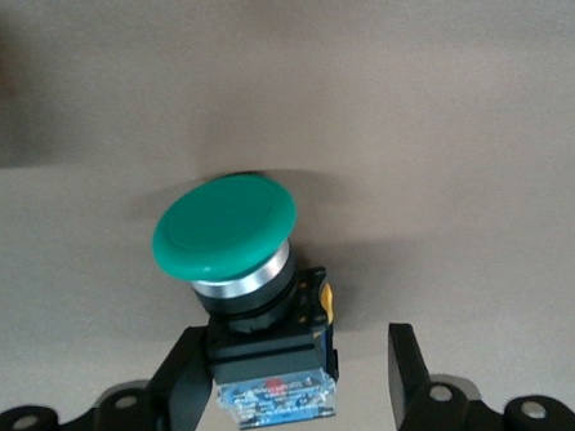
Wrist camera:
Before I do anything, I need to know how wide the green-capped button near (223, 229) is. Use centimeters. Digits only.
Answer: 3.8
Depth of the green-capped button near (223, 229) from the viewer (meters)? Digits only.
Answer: 0.129
